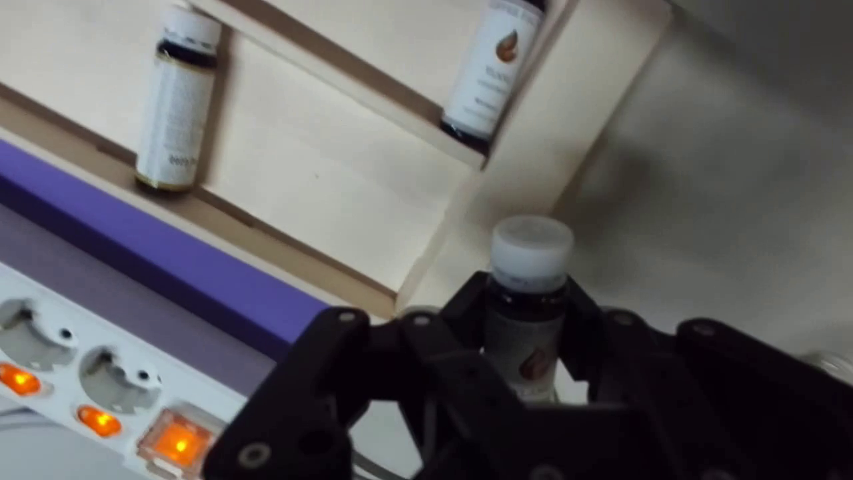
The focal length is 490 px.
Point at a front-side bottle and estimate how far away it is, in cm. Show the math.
Position in the image: (508, 31)
Edge pixels: (468, 57), (515, 77)
Apparent size = sqrt((515 - 468)^2 + (77 - 57)^2) = 51 px
Physical size ≈ 2.2 cm
Distance from the camera = focal length * physical size / apparent size = 490 * 2.2 / 51 = 21.1 cm
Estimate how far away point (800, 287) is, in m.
0.270
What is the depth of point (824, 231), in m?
0.259
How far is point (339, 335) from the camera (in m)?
0.116
